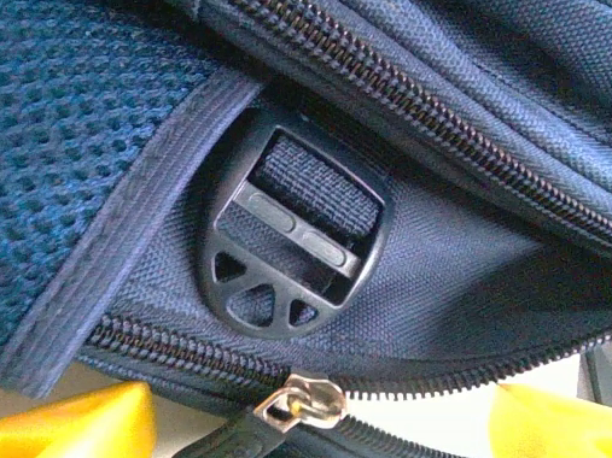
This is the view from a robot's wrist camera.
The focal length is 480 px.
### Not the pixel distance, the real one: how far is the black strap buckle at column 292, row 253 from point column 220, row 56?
I get 38 millimeters.

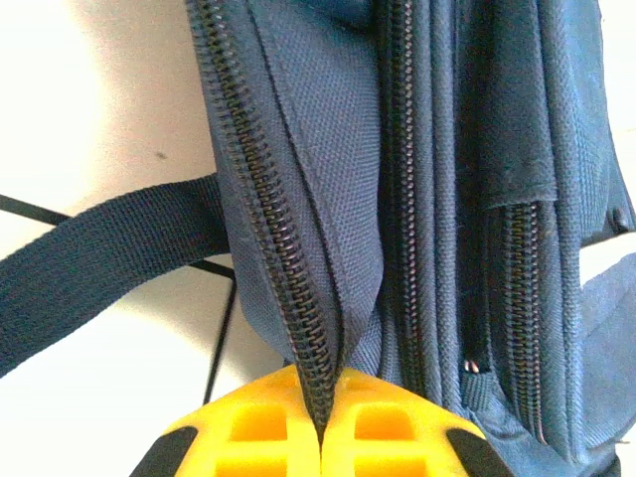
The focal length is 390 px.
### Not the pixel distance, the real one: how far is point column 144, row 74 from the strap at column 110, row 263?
I get 66 millimeters.

